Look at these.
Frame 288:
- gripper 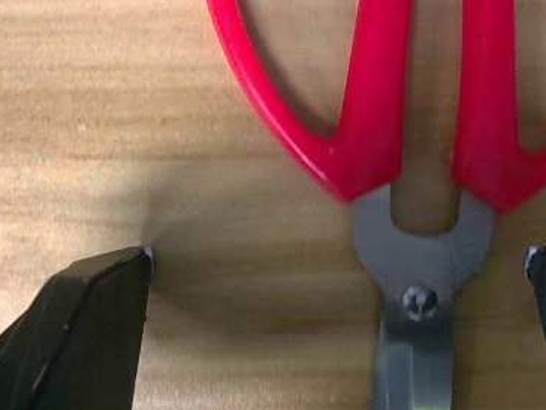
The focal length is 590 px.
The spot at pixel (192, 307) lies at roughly 0.107 m from the camera.
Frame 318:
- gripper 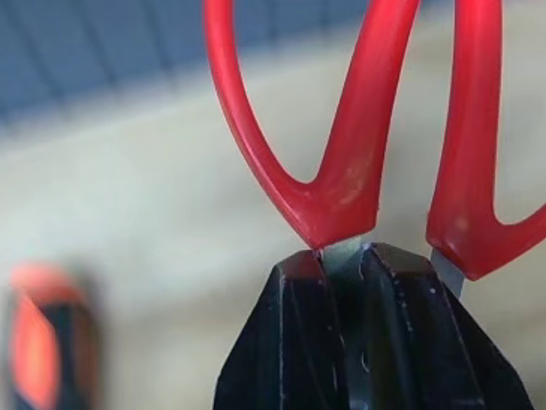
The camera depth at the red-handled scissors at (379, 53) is 0.093 m.
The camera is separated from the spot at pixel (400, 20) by 0.093 m.
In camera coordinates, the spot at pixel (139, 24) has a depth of 0.235 m.
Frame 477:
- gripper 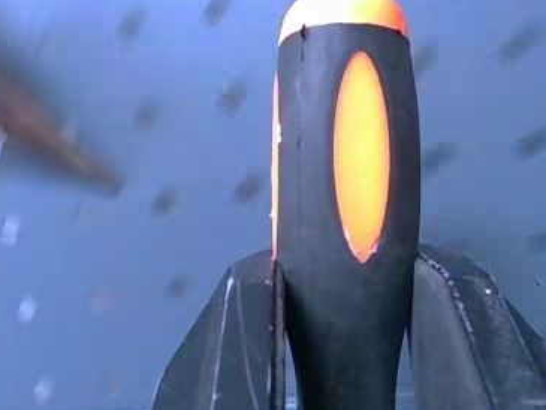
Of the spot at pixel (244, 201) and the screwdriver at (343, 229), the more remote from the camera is the spot at pixel (244, 201).
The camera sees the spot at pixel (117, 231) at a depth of 0.157 m.
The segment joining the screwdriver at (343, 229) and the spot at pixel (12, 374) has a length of 0.123 m.
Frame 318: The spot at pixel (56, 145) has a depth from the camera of 0.258 m.
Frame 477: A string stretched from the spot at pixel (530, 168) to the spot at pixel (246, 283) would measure 0.094 m.
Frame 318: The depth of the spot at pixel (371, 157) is 0.094 m.
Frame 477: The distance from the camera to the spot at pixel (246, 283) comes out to 0.082 m.
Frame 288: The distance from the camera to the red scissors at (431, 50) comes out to 0.109 m.
